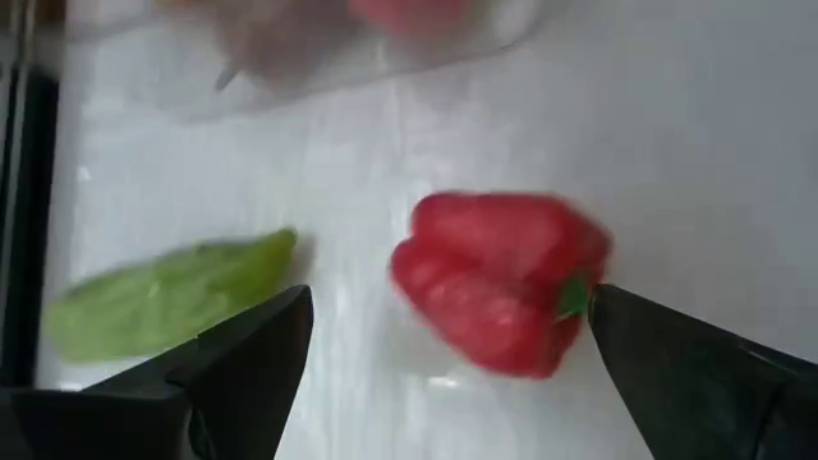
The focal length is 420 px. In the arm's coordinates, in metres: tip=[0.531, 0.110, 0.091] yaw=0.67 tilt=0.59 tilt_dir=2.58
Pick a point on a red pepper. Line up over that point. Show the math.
Red pepper: pixel (499, 263)
Going straight down, the gripper lands at: (461, 309)
Offset right in the image ≈ 0.013 m
Offset up in the image ≈ 0.014 m
Image right, in the arm's axes = (cos(yaw), sin(yaw)) = (cos(0.67), sin(0.67)) = (0.784, 0.621)
Image up, in the arm's axes = (-sin(yaw), cos(yaw)) = (-0.621, 0.784)
Move = offset right × image right + offset up × image up = 0.013 × (0.784, 0.621) + 0.014 × (-0.621, 0.784) = (0.001, 0.019) m
New position = tip + move = (0.531, 0.110) + (0.001, 0.019) = (0.532, 0.129) m
Length of the move = √(0.001² + 0.019²) = 0.019 m
Lined up before the move (within 0.02 m)? 0.019 < 0.02, so yes
